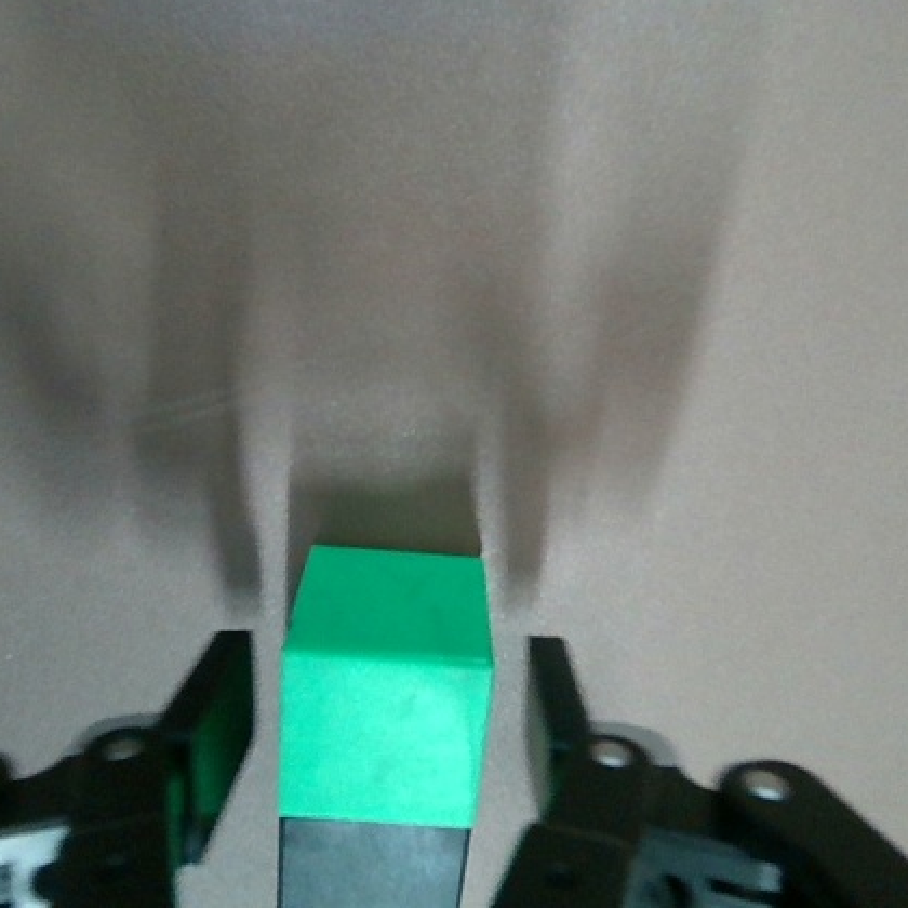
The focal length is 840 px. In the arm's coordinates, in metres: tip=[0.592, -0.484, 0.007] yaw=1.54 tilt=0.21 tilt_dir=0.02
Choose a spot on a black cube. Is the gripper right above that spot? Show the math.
Black cube: at (370, 863)
Where the gripper would land: (388, 715)
Gap right in the picture ≈ -0.003 m
Gap up in the picture ≈ -0.012 m
Picture right, in the arm's axes = (cos(yaw), sin(yaw)) = (cos(1.54), sin(1.54)) = (0.031, 1.000)
Picture up, in the arm's axes = (-sin(yaw), cos(yaw)) = (-1.000, 0.031)
Move = gap right · picture right + gap up · picture up = -0.003 · (0.031, 1.000) + (-0.012) · (-1.000, 0.031) = (0.012, -0.003) m
Goal = tip + move = (0.592, -0.484) + (0.012, -0.003) = (0.604, -0.487) m
Distance to move = √(0.012² + (-0.003)²) = 0.012 m
Lined up (within 0.02 m)? 0.012 < 0.02, so yes
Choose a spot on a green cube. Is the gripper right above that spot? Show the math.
Green cube: at (383, 701)
Where the gripper would land: (388, 715)
Gap right in the picture ≈ 0.001 m
Gap up in the picture ≈ 0.023 m
Picture right, in the arm's axes = (cos(yaw), sin(yaw)) = (cos(1.54), sin(1.54)) = (0.031, 1.000)
Picture up, in the arm's axes = (-sin(yaw), cos(yaw)) = (-1.000, 0.031)
Move = gap right · picture right + gap up · picture up = 0.001 · (0.031, 1.000) + 0.023 · (-1.000, 0.031) = (-0.023, 0.002) m
Goal = tip + move = (0.592, -0.484) + (-0.023, 0.002) = (0.569, -0.482) m
Distance to move = √((-0.023)² + 0.002²) = 0.023 m
Lined up (within 0.02 m)? 0.023 ≥ 0.02, so no
